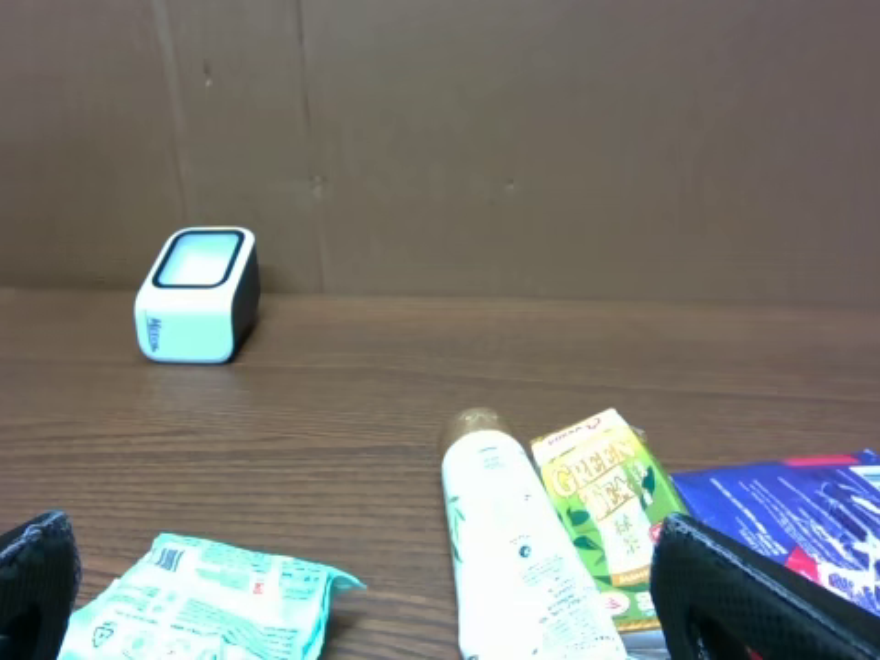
lateral and vertical gripper move to the teal packet: Left by 67 millimeters / down by 158 millimeters
camera-to-purple pack distance: 253 millimeters
side shift to align with the purple pack: Right by 202 millimeters
